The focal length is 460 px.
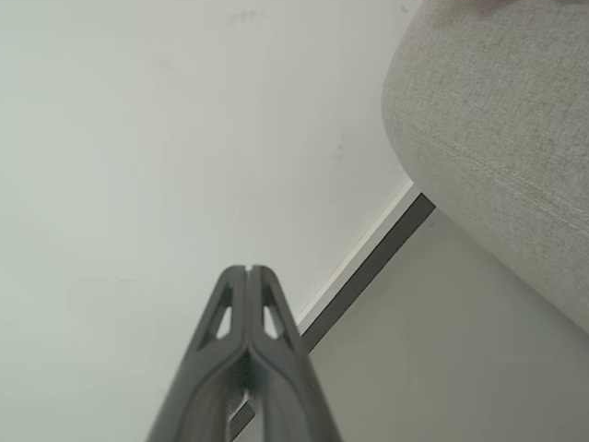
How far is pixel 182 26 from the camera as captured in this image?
0.576 m

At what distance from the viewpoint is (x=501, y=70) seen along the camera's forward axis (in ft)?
0.901

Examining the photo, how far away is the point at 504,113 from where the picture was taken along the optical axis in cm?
26.6

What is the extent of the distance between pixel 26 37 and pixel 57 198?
0.708 ft

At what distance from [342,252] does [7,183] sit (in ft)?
1.725

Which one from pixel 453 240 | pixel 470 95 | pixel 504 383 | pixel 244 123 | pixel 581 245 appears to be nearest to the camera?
pixel 581 245

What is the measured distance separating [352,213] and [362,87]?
197 millimetres

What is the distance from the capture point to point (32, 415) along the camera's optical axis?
777 mm

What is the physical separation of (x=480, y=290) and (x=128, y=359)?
592 millimetres

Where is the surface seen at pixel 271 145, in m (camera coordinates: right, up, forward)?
(-0.036, 0.110, 0.667)

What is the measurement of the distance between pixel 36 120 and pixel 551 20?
585mm

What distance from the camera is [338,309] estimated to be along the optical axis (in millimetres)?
820

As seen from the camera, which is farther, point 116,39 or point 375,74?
point 375,74

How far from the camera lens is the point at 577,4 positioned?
23.4 centimetres

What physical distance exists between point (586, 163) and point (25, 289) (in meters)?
0.738

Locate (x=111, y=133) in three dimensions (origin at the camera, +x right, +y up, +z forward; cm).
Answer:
(-25.5, 12.2, 60.9)

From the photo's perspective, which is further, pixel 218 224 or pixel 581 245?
pixel 218 224

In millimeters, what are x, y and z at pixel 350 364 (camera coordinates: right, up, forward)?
(97, -253, 789)

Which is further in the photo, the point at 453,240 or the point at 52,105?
the point at 453,240

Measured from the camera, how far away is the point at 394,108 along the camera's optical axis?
1.311ft

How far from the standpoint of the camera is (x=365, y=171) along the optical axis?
2.357 ft

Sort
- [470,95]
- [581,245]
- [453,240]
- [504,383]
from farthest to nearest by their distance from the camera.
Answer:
1. [453,240]
2. [504,383]
3. [470,95]
4. [581,245]

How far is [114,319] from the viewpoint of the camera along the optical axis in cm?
73.0
